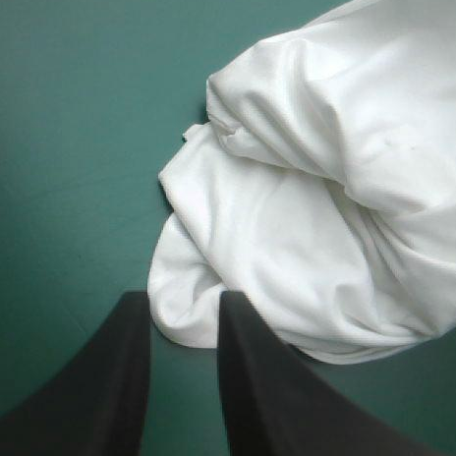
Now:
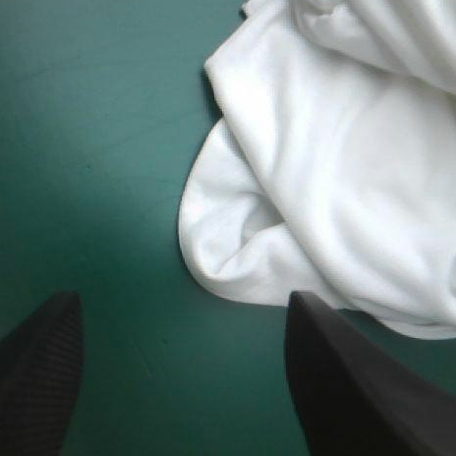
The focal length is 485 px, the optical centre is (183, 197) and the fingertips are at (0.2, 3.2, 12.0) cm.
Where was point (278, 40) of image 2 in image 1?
[207, 155]
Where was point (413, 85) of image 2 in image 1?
[300, 175]
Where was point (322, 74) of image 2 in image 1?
[239, 174]
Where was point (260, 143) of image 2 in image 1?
[201, 227]
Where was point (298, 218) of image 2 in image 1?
[229, 276]
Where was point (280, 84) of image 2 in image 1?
[210, 183]
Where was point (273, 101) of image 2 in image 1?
[206, 196]
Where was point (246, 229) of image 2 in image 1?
[196, 290]
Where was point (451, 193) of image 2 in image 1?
[331, 245]
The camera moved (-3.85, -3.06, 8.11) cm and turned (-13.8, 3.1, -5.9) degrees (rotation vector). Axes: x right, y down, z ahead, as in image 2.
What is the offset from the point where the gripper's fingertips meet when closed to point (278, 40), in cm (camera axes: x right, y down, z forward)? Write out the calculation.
Match in image 1: (207, 155)
Lens distortion: small
Without the rotation = (207, 155) rotated by (13.8, -3.1, 5.9) degrees = (192, 34)
Parallax in x = 192 - 278 = -86 px
Pixels from centre = 192 - 183 = 9 px
Depth = (focal length * move right - pixels from centre * move ahead) / parallax = (485 * (-3.85) - 9 * 8.11) / (-86) = (-1867.25 - 72.99) / (-86) = -1940.24 / (-86) = 22.6 cm
Right of the camera = (x - centre x) * depth / focal length = (278 - 183) * 22.6 / 485 = 4.4 cm
Down from the camera = (y - centre y) * depth / focal length = (40 - 197) * 22.6 / 485 = -7.3 cm
From the fingertips = (right, down, depth) - fingertips = (4.4, -7.3, 22.6) - (0.2, 3.2, 12.0) = (4.2, -10.5, 10.6) cm
Between the fingers? no
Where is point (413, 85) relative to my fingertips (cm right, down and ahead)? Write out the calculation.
Match in image 1: (300, 175)
Lens distortion: small
Without the rotation = (300, 175) rotated by (13.8, -3.1, 5.9) degrees = (284, 67)
Parallax in x = 284 - 413 = -129 px
Pixels from centre = 284 - 183 = 101 px
Depth = (focal length * move right - pixels from centre * move ahead) / parallax = (485 * (-3.85) - 101 * 8.11) / (-129) = (-1867.25 - 819.11) / (-129) = -2686.36 / (-129) = 20.8 cm
Right of the camera = (x - centre x) * depth / focal length = (413 - 183) * 20.8 / 485 = 9.9 cm
Down from the camera = (y - centre y) * depth / focal length = (85 - 197) * 20.8 / 485 = -4.8 cm
From the fingertips = (right, down, depth) - fingertips = (9.9, -4.8, 20.8) - (0.2, 3.2, 12.0) = (9.7, -8.0, 8.8) cm
Between the fingers? no
